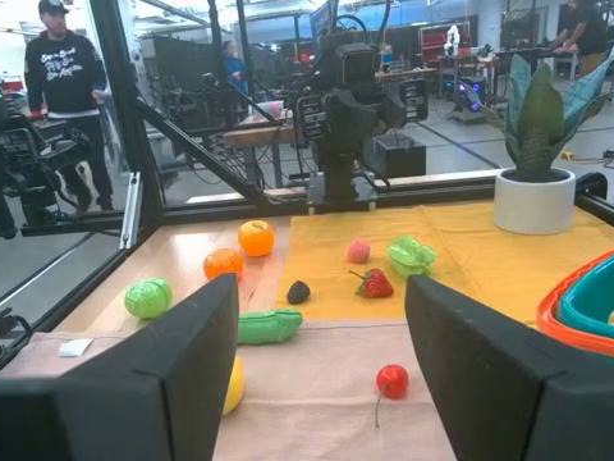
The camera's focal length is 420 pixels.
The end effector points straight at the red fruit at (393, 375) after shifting 0.072 m right and 0.163 m down.
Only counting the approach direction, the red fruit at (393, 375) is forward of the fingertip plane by 0.167 m.
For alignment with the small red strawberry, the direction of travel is right.
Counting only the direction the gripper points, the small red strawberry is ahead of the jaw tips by 0.311 m.
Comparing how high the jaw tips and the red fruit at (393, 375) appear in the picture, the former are higher.
